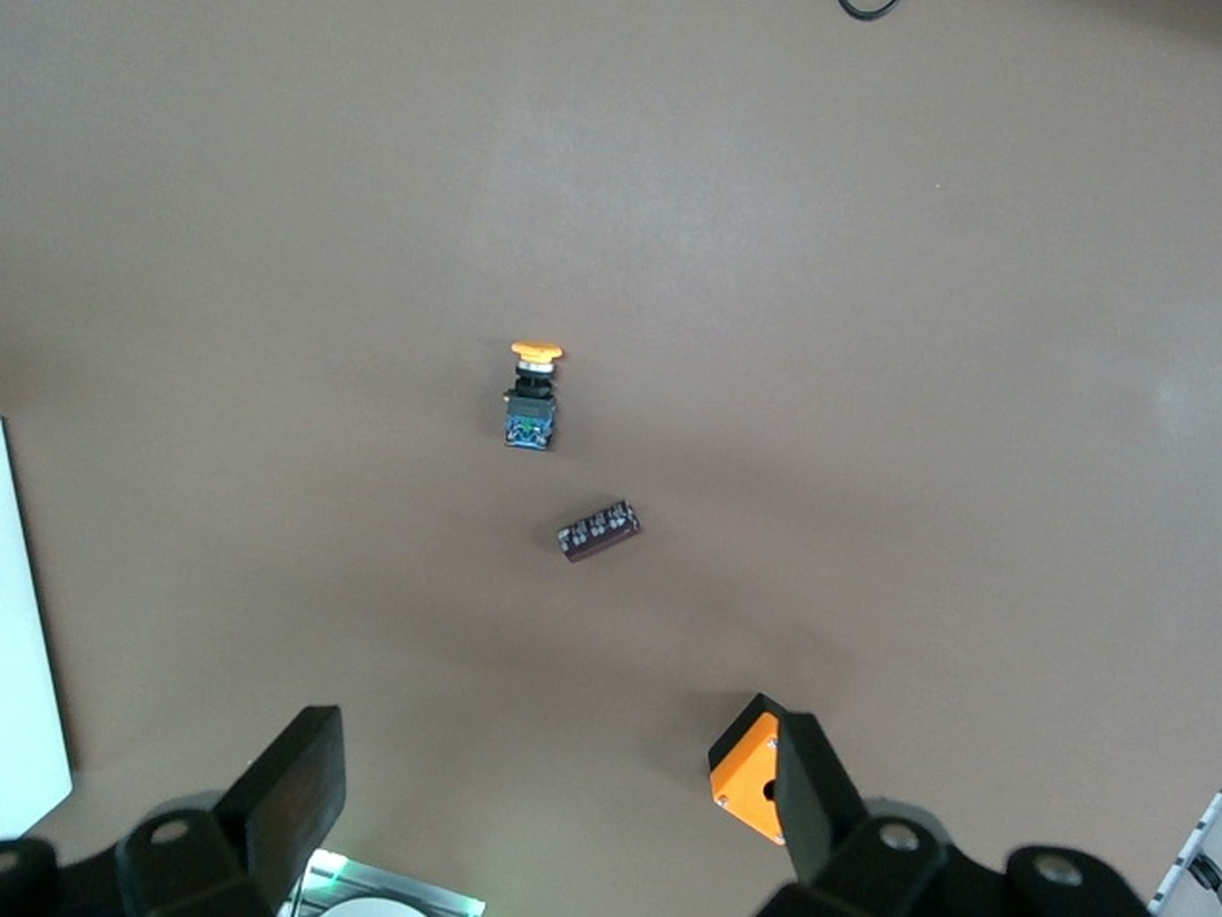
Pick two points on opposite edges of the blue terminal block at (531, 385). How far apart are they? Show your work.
Real size ≈ 8.1 cm
Endpoints: (526, 447), (536, 342)
Apparent size = √((536 - 526)² + (447 - 342)²) = 105 px
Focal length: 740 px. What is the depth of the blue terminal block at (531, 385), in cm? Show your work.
Depth = focal length · real size / apparent size = 740 · 8.1 / 105 = 57.1 cm
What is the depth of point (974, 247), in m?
0.555
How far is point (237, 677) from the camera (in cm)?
66.0
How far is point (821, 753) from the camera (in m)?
0.129
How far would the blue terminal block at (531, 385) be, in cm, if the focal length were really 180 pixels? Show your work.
Depth = focal length · real size / apparent size = 180 · 8.1 / 105 = 13.9 cm
